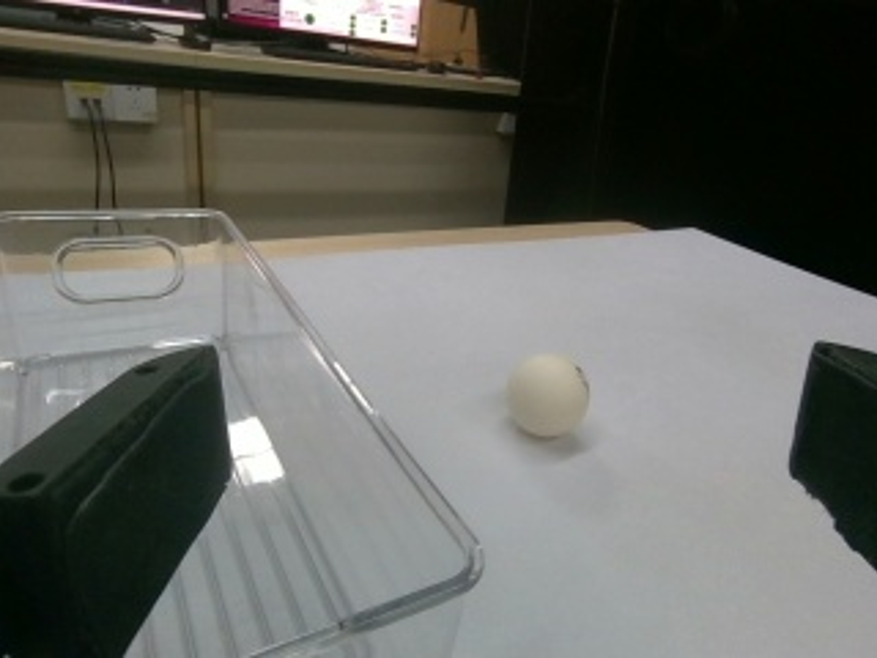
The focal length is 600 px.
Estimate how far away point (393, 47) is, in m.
1.86
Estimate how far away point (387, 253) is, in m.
0.49
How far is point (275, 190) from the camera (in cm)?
154.7
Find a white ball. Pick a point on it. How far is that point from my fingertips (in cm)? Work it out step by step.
Where the fingertips would meet: at (500, 369), depth ≈ 11.4 cm
White ball: at (549, 390), depth ≈ 27.2 cm
Ahead = object depth - fingertip depth = 27.2 - 11.4 = 15.8 cm
Right of the fingertips ≈ 3.6 cm
Down from the fingertips ≈ 2.0 cm
Distance = √(ahead² + right² + down²) = √(15.8² + 3.6² + 2.0²) = 16.3 cm
